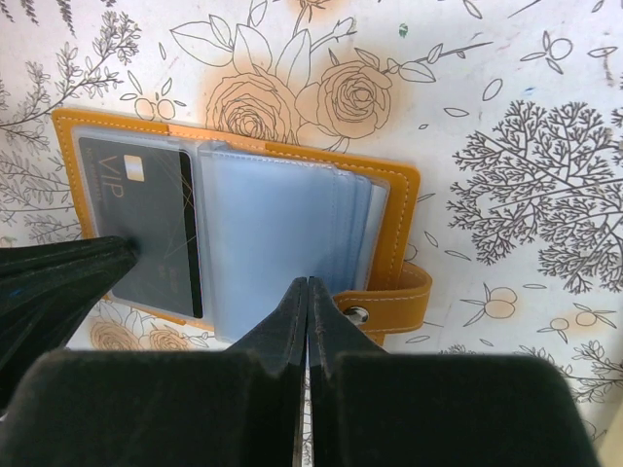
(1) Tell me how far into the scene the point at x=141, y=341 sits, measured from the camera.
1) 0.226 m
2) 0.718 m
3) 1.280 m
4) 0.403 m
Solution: 1
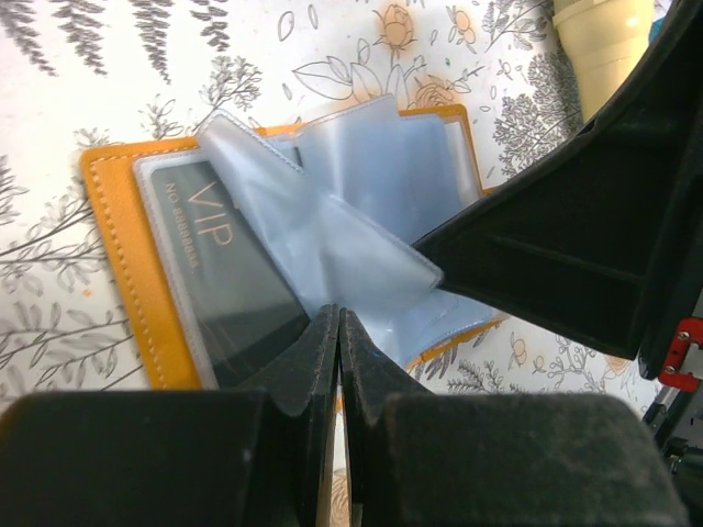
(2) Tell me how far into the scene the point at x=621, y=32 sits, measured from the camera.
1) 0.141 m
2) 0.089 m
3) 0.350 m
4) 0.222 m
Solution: 4
